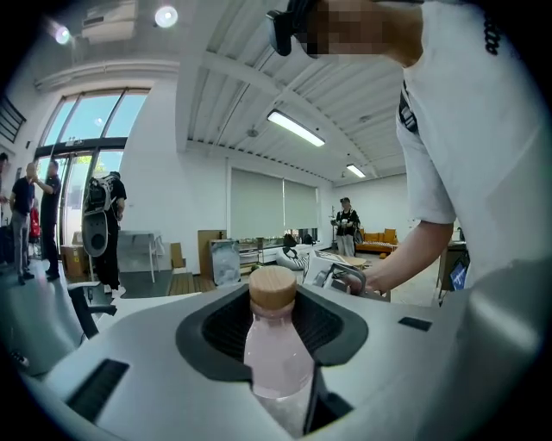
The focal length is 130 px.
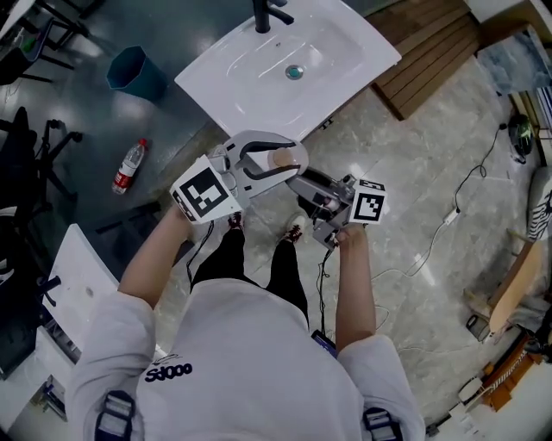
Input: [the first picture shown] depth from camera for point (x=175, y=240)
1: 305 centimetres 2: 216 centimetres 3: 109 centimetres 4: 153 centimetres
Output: 2
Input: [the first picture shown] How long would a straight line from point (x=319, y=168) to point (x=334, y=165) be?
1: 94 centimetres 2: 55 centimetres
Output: 2
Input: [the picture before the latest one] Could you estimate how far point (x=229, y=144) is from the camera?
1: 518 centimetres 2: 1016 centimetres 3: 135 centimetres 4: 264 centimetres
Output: 4
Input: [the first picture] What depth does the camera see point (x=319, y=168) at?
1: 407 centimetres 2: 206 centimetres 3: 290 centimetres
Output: 1
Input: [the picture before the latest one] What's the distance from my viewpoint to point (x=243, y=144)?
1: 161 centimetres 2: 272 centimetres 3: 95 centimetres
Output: 2
